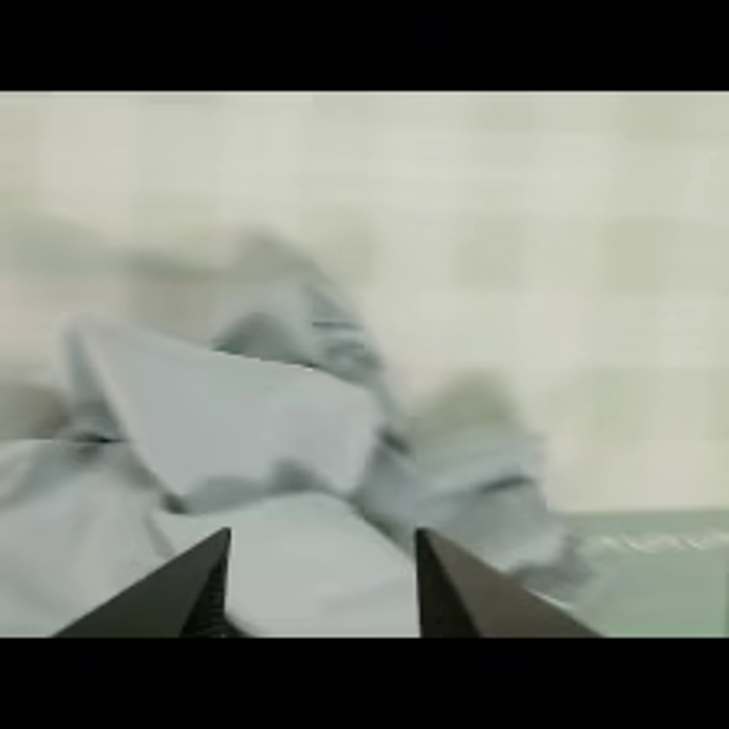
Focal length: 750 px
Operator: the depth at pixel (82,164), in centimeters?
Robot: Approximately 35.9 cm
Operator: Depth estimate for pixel (190,320), please. Use centimeters.
Robot: Approximately 37.8 cm
Operator: Pixel (330,193) is how far from the camera, in centimeters?
Robot: Approximately 38.4 cm
Operator: What's the z-distance of pixel (301,437) from the camera, in centimeters?
Robot: Approximately 36.6 cm
Operator: Pixel (34,216) or pixel (678,427): which one is nearer the camera?
Robot: Pixel (34,216)
Operator: Camera-to-pixel (584,245) range, in centimeters?
Robot: Approximately 41.4 cm
Operator: Pixel (678,427) is how far from pixel (34,216), in centimeters?
Robot: Approximately 36.8 cm
